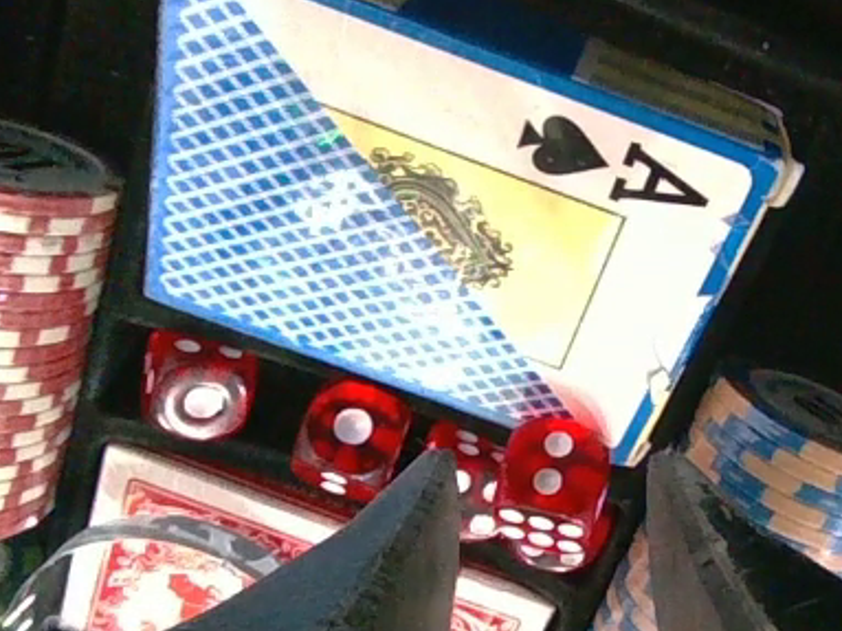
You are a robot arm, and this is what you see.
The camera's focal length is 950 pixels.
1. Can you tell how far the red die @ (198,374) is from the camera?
16.9 centimeters from the camera.
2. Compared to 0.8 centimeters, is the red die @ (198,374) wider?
Yes.
